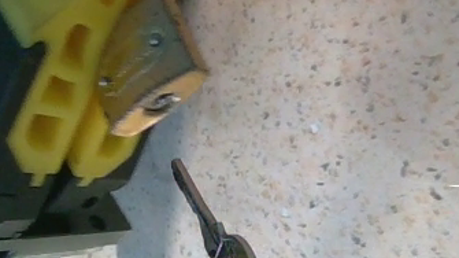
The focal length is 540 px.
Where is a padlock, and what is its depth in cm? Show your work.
Pixel: (147, 59)
Endpoints: (101, 62), (184, 23)
Apparent span = √((184 − 101)² + (62 − 23)²) = 92 px
Physical span ≈ 2.4 cm
Depth = focal length × physical span ÷ apparent span = 540 × 2.4 ÷ 92 = 14.1 cm
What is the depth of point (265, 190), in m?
0.22
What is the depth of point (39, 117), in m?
0.14
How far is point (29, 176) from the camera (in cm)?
13.6
